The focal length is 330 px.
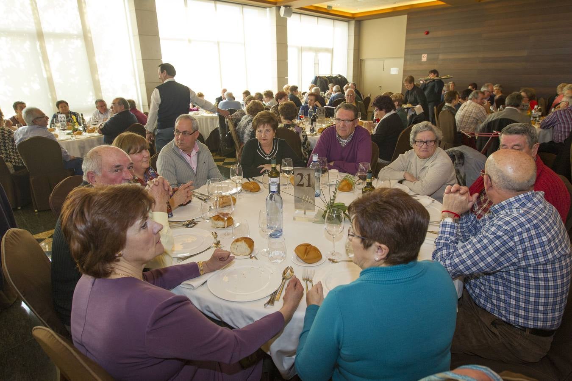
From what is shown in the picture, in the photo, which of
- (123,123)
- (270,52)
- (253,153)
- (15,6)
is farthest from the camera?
(270,52)

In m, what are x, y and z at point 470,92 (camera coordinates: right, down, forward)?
(5.07, -2.71, 9.00)

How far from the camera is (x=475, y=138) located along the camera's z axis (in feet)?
19.6

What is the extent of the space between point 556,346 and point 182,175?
273 centimetres

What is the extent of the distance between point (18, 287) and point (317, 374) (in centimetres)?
126

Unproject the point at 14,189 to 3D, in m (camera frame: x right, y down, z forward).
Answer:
(-3.68, -0.02, 4.43)

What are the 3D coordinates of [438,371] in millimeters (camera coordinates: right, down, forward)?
(519, 615, 1110)

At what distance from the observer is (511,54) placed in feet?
35.3

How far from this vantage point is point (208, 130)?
26.7 feet

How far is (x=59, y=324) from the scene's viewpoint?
5.02ft

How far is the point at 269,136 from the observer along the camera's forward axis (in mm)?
3328

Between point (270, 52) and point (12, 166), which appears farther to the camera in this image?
point (270, 52)

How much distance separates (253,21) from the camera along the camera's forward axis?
11.4m

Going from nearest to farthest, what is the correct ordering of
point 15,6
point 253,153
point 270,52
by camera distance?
point 253,153
point 15,6
point 270,52

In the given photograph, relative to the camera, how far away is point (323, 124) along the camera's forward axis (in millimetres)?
6348

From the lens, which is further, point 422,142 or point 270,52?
point 270,52

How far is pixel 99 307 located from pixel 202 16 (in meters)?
11.0

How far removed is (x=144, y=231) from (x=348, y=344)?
30.1 inches

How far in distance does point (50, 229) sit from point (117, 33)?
6613 mm

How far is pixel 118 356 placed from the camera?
3.24 feet

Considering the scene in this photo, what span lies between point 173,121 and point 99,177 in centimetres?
382

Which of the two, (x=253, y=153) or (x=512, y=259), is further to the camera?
(x=253, y=153)

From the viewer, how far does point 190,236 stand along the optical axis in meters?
1.90
